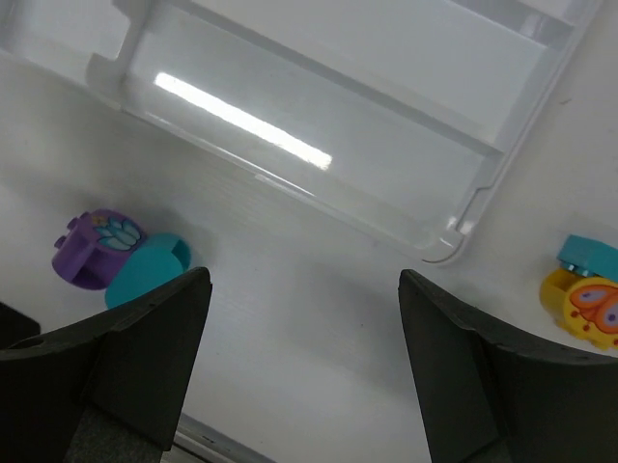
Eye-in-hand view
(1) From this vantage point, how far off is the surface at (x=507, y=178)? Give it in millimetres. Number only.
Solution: 264
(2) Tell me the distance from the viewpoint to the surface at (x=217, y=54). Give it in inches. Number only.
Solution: 10.5
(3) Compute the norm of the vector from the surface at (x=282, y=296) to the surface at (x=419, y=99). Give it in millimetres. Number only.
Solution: 172
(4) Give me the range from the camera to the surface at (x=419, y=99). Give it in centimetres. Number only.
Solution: 25.9
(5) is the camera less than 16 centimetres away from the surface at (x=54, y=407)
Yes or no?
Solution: Yes.
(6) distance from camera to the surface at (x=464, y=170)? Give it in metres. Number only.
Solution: 0.261
